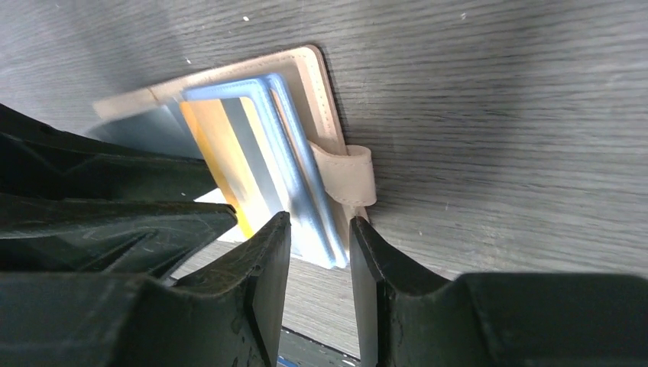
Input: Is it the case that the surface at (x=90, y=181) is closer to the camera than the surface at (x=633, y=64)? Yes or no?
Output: no
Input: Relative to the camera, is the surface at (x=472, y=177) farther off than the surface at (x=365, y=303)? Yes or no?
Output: yes
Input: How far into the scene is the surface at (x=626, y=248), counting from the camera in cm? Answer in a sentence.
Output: As far as I can tell, the surface at (x=626, y=248) is 10.2 centimetres from the camera.
